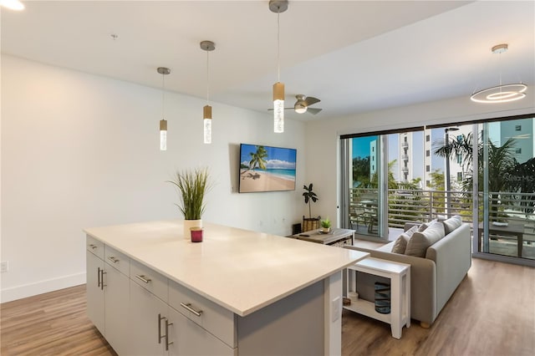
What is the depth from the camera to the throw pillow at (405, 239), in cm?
284.7
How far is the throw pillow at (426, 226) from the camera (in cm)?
334.0
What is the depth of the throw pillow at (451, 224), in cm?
344.5
